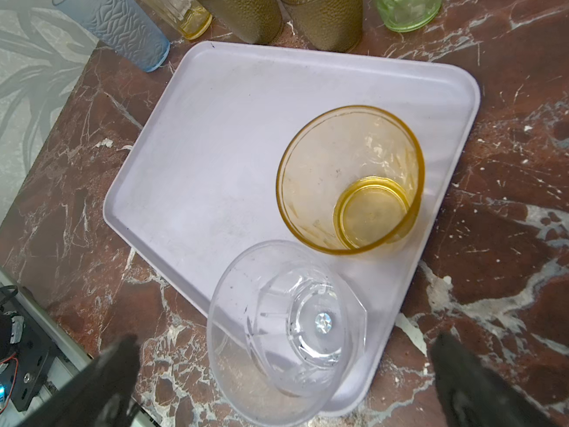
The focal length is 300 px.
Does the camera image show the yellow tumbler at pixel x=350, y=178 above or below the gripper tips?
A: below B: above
B
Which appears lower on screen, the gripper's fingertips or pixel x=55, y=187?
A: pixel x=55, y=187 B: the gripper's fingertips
B
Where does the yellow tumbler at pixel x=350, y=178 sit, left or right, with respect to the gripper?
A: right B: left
A
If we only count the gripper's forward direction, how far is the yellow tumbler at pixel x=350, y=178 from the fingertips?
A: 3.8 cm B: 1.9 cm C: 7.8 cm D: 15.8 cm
D
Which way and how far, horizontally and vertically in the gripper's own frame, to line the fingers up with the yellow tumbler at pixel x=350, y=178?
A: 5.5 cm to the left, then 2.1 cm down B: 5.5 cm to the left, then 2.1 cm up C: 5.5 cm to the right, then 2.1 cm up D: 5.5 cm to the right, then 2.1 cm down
D
